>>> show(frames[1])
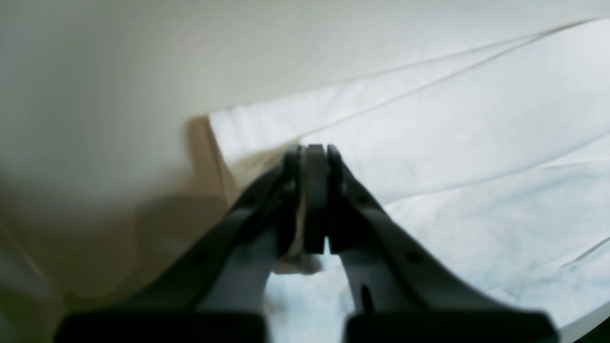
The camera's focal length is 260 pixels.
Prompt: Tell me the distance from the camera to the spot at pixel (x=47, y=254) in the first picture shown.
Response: 0.154 m

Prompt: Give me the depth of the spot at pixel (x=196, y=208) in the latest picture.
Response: 0.159 m

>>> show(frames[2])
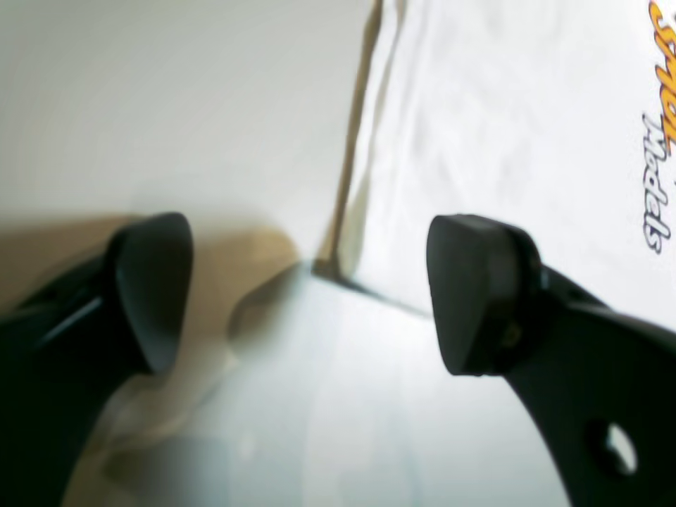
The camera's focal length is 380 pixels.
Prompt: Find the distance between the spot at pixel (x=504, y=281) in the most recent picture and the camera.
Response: 0.073 m

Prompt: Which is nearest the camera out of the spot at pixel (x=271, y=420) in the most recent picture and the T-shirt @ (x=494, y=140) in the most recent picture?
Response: the spot at pixel (x=271, y=420) in the most recent picture

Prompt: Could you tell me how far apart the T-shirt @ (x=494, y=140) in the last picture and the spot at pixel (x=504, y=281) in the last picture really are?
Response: 0.150 m

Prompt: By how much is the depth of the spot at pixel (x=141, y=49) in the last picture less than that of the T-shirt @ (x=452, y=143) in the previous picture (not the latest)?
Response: 0.029 m

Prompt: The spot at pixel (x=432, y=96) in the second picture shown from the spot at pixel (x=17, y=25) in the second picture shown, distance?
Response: 0.161 m

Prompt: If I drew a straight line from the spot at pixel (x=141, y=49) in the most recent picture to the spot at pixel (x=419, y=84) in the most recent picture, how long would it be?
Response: 0.119 m

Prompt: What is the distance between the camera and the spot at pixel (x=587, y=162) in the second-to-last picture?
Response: 0.162 m

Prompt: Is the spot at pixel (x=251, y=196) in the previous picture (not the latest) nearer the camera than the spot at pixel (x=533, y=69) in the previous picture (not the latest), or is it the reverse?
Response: the spot at pixel (x=251, y=196) in the previous picture (not the latest)

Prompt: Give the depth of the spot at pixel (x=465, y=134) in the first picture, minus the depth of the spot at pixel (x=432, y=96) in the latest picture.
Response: -0.028 m

